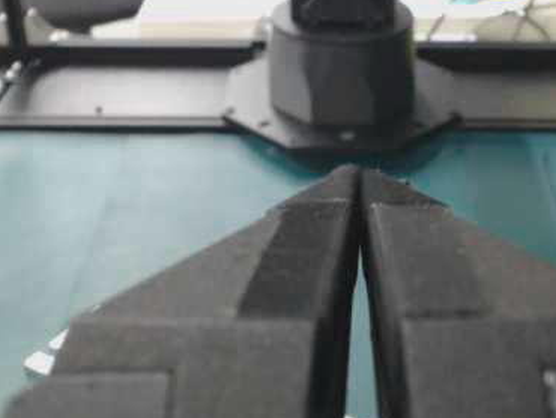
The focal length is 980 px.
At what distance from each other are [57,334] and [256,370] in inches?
21.67

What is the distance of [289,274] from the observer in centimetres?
10.5

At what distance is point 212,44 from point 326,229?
34.15 inches

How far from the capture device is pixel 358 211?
141 millimetres

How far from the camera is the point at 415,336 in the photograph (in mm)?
90

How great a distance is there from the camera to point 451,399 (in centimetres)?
8.1

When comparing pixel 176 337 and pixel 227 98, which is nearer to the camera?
pixel 176 337

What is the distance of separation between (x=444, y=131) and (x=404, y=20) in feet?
0.325

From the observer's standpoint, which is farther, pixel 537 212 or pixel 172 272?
pixel 537 212

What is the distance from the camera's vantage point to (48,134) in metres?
0.835

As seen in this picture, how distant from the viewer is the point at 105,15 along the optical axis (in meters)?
1.899

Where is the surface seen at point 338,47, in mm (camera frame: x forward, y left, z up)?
(770, -48, 128)

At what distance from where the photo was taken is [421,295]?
98mm

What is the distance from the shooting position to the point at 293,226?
0.400ft

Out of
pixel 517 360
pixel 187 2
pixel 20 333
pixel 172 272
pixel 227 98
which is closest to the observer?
pixel 517 360

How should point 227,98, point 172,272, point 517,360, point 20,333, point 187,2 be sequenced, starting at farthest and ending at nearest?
point 187,2 > point 227,98 > point 20,333 > point 172,272 > point 517,360

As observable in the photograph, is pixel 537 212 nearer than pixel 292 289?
No

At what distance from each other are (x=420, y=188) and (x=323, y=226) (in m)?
0.634

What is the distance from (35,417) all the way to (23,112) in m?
0.832

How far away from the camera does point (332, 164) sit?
2.560 feet

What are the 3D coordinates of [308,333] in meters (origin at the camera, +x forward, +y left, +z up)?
(0.091, -0.003, -0.011)

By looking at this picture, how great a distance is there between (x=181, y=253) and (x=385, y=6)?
0.885 feet

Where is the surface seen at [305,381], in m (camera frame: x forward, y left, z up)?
(0.084, -0.002, -0.015)
